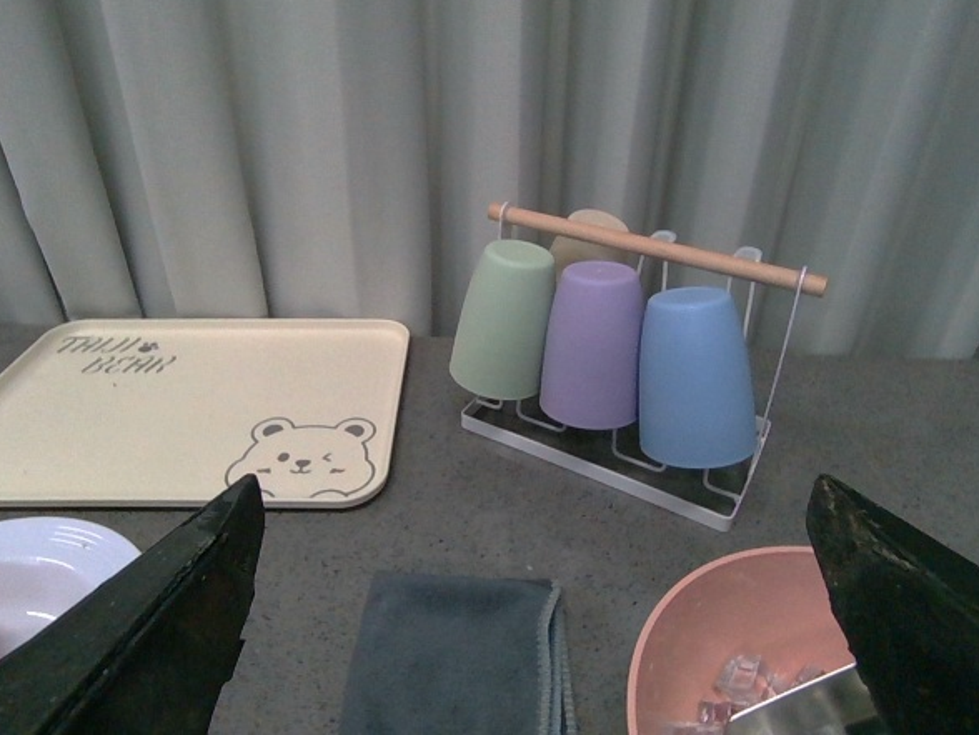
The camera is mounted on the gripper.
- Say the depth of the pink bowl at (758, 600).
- 33.3 cm
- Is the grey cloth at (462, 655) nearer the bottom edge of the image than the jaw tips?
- yes
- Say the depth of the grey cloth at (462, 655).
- 37.5 cm
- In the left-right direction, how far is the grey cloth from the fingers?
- left 1.2 cm
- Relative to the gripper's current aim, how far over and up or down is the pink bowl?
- right 13.8 cm, then down 21.0 cm
